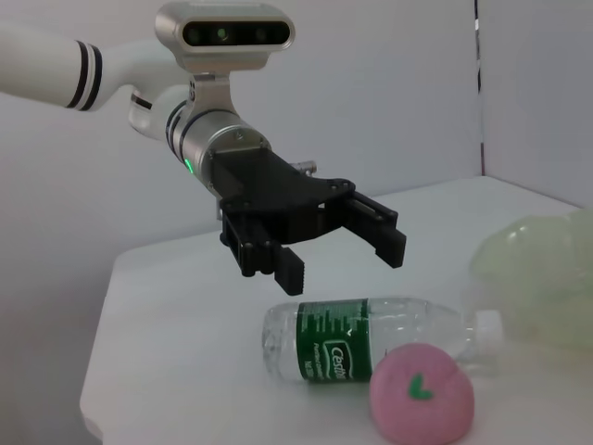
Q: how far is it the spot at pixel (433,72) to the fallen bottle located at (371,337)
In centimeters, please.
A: 57.3 centimeters
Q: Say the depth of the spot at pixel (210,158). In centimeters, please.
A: 37.4 centimeters
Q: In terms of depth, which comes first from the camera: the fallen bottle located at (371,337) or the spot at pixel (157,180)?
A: The fallen bottle located at (371,337)
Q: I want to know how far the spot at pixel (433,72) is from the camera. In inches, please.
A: 34.0 inches
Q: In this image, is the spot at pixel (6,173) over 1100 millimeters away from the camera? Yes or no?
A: No
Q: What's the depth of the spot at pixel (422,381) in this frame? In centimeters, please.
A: 36.3 centimeters
